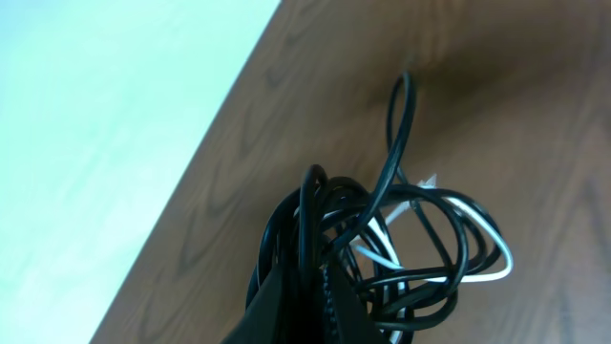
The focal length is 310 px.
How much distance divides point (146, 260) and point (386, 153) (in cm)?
40.8

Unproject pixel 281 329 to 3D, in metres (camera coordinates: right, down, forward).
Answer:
(-0.006, 0.034, 0.067)

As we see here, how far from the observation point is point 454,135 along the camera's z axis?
377 mm

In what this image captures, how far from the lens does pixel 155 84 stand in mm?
463

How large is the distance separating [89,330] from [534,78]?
709mm

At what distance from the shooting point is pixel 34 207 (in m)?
0.377

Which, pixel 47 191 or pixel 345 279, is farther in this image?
pixel 47 191

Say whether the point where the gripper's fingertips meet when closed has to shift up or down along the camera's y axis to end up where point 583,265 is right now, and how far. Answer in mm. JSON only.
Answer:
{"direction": "down", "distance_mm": 51}

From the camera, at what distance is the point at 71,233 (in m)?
0.417

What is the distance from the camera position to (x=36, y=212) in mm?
380

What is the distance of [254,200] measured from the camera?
0.459 metres

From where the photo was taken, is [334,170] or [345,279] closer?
[345,279]

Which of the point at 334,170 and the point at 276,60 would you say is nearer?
the point at 334,170

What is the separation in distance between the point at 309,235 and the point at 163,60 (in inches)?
18.40

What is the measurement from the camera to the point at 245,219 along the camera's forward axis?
0.451 metres

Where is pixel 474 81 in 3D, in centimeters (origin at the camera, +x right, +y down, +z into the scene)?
(21.4, -11.6, 39.4)

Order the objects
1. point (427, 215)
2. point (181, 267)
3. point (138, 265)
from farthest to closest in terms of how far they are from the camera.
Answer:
1. point (138, 265)
2. point (181, 267)
3. point (427, 215)

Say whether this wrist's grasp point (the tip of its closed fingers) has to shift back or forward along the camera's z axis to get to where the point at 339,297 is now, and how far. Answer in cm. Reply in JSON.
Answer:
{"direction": "back", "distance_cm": 2.3}

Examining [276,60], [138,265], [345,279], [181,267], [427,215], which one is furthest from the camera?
[276,60]

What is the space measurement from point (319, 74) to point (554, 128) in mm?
324

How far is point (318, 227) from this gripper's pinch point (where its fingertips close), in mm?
18

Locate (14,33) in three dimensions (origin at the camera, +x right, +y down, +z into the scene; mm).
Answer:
(-311, -147, 327)

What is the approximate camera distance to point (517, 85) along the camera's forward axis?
370 millimetres

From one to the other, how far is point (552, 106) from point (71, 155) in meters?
0.584

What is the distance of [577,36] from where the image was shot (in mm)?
365

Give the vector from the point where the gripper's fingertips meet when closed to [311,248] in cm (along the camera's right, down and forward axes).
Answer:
(0.2, -1.1, -0.2)
